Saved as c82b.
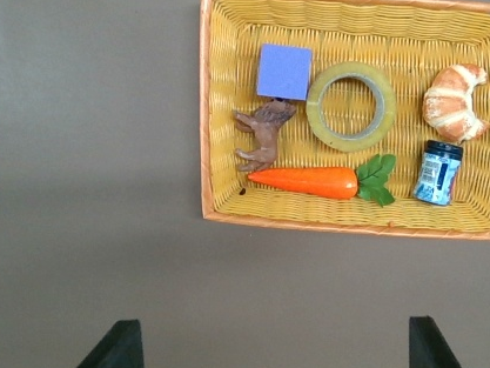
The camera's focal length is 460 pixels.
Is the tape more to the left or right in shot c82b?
right

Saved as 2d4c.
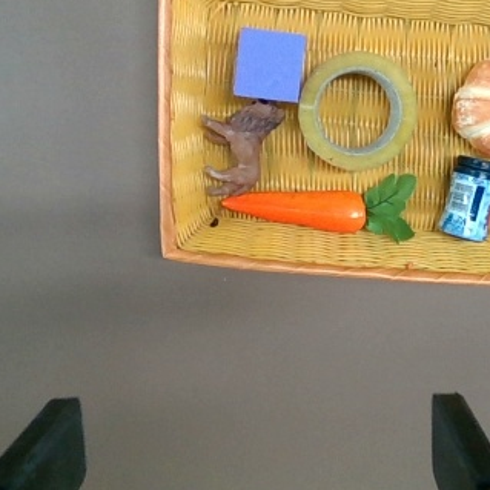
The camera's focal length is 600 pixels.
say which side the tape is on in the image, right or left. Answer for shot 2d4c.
right

